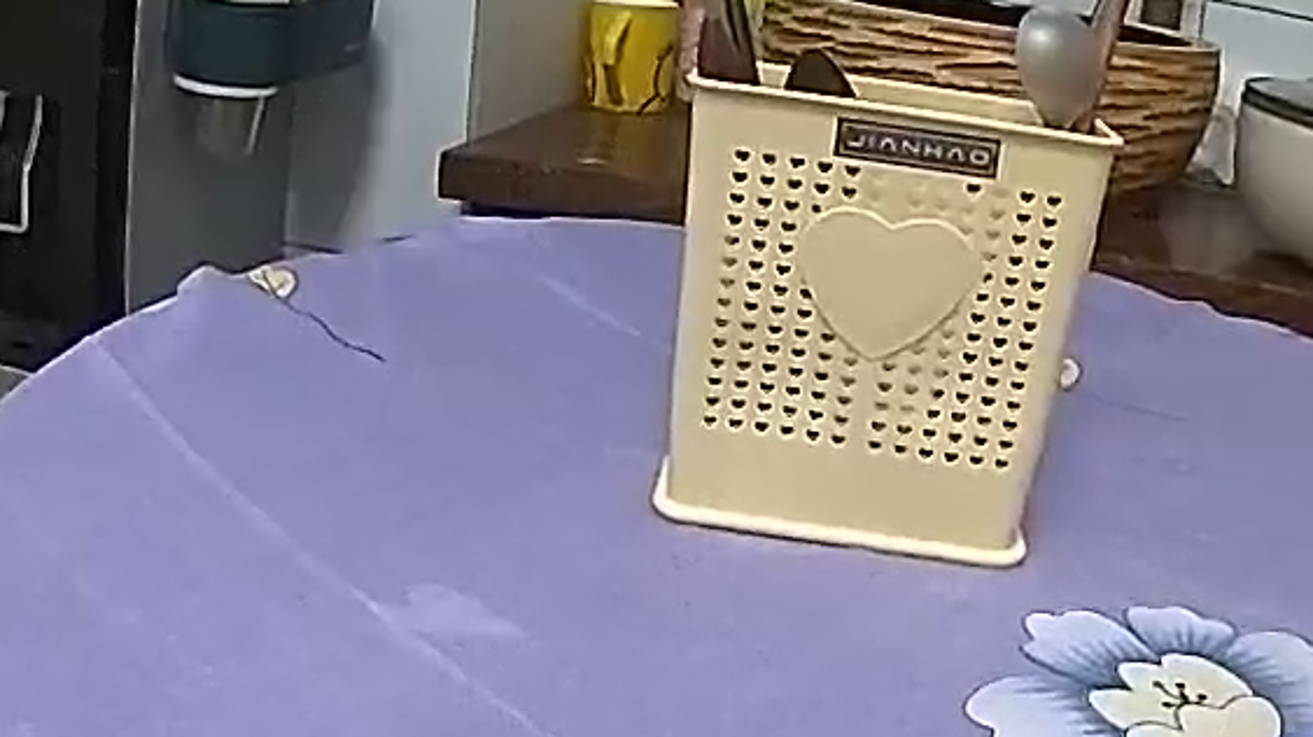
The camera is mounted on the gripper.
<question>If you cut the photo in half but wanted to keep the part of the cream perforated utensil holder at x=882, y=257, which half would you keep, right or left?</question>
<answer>Right.</answer>
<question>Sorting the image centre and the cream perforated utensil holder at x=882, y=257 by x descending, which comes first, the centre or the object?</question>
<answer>The object.</answer>
